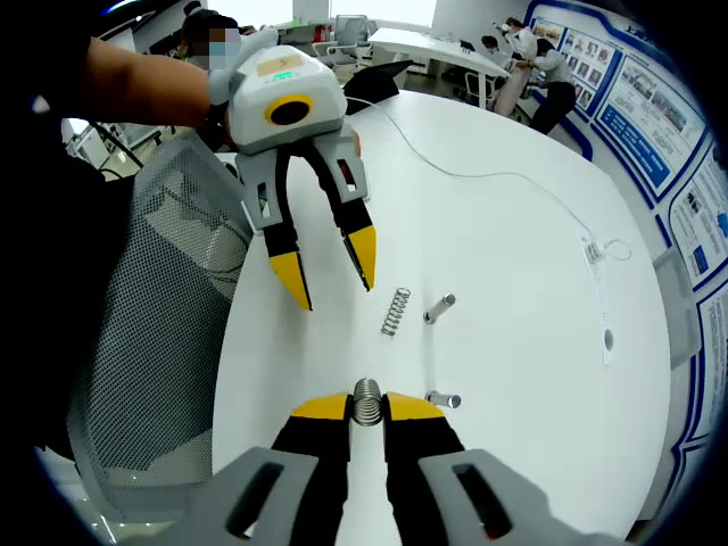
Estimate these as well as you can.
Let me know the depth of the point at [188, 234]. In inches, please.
Approx. 9.1 inches
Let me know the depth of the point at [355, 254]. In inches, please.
Approx. 6.8 inches
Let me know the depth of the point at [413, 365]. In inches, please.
Approx. 9.2 inches
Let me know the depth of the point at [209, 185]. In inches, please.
Approx. 9.1 inches
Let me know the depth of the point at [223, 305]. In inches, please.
Approx. 11.7 inches
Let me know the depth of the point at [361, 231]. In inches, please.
Approx. 6.7 inches
